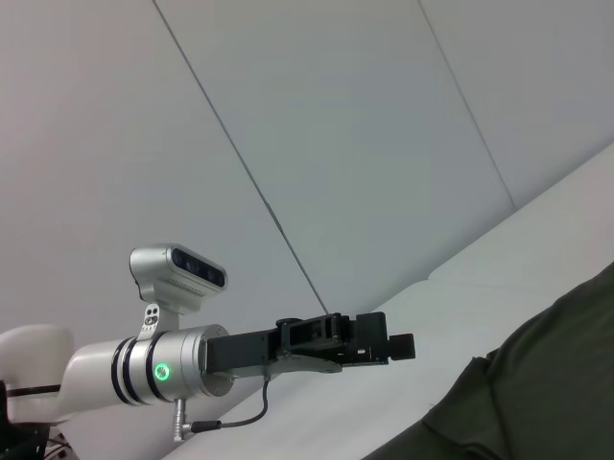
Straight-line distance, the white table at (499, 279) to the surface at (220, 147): 41.9 cm.
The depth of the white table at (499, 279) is 76.3 cm.
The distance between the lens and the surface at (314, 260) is 88.4 cm.
